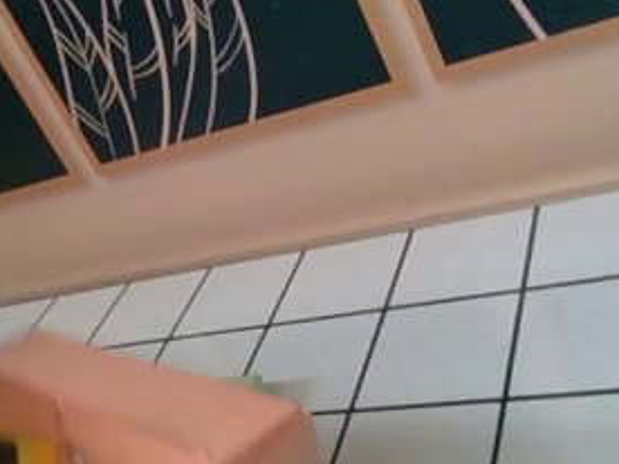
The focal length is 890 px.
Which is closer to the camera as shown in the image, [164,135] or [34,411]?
[34,411]

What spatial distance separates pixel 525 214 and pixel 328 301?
0.161 meters

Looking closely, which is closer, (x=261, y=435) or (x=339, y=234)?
(x=261, y=435)

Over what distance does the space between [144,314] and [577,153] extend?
15.39 inches

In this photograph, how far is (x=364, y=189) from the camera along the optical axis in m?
0.766

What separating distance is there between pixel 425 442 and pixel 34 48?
0.498 metres

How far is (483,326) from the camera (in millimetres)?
593

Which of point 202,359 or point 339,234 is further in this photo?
point 339,234

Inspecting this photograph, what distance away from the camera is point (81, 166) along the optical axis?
850 millimetres

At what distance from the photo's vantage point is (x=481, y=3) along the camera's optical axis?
2.113 feet

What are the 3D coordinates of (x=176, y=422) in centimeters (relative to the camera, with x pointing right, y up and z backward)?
(-4.1, -5.8, -27.0)

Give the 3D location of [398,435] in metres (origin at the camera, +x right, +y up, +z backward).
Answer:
(0.052, -0.122, -0.543)

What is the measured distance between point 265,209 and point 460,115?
20.5 cm

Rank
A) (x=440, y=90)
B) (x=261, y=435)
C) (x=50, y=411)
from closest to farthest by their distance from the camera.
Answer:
(x=261, y=435) < (x=50, y=411) < (x=440, y=90)

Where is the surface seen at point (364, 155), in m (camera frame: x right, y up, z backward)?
(0.044, 0.064, -0.746)

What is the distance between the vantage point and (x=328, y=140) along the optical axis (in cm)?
74.8

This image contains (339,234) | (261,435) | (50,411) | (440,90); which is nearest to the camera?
(261,435)

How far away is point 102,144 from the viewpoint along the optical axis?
0.826 meters

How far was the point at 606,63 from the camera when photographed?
64.4 centimetres

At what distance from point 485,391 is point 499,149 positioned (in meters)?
0.231

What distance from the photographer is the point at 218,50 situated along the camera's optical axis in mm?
728

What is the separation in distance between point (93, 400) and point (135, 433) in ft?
0.087

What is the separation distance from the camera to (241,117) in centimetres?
76.1
